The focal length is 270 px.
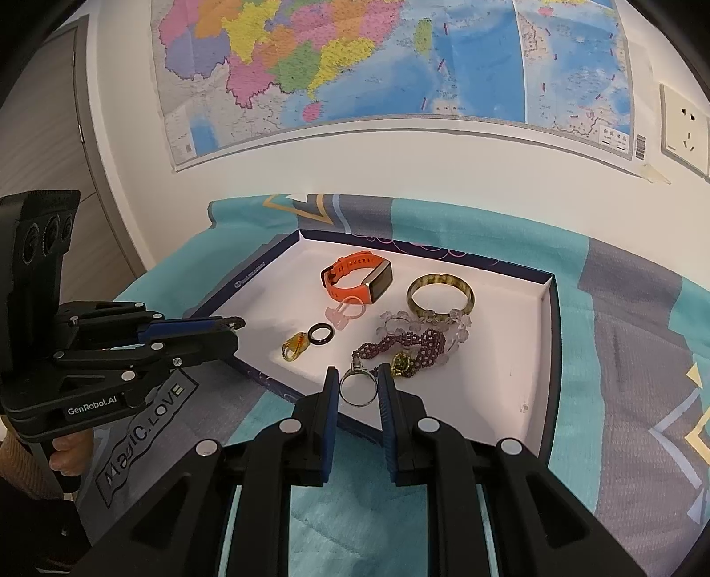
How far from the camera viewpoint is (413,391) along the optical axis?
17.4 cm

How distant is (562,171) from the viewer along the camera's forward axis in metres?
0.21

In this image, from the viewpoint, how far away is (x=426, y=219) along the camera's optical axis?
1.058 feet

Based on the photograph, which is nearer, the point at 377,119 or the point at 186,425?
the point at 186,425

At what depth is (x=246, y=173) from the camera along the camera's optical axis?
1.513 feet

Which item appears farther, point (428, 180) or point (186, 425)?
point (428, 180)

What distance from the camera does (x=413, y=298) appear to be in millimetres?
248

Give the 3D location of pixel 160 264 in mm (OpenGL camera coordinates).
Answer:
(-366, 53, -419)

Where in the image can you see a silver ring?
[357, 389]

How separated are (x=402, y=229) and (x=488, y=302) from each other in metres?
0.16

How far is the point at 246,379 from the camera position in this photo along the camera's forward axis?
201mm

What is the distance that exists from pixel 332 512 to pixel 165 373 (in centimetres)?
11.9

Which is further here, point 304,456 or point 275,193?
point 275,193

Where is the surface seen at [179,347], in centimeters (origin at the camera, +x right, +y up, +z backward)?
(-9.4, -3.0, -12.2)

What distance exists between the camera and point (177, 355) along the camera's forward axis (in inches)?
4.54

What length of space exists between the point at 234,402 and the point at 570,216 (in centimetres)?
38.8

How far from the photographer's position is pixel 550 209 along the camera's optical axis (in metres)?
0.25

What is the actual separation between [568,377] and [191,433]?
0.30 metres
